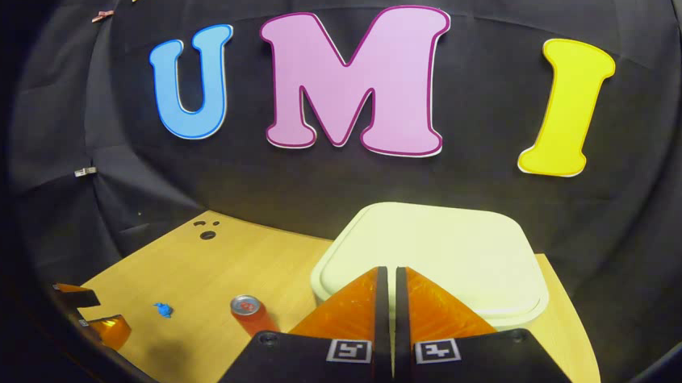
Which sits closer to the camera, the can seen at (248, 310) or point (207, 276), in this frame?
The can seen at (248, 310) is the nearer one.
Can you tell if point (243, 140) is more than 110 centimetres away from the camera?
No.
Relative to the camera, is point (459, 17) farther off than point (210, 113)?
No.
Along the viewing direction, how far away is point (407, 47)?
About 34.9 centimetres.
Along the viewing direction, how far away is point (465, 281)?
18.6 centimetres or so.
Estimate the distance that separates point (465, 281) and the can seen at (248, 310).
Best guess: 34.0 centimetres.
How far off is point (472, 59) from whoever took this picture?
It's roughly 32.7 centimetres from the lens.
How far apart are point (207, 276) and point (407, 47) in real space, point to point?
They're about 72.1 centimetres apart.
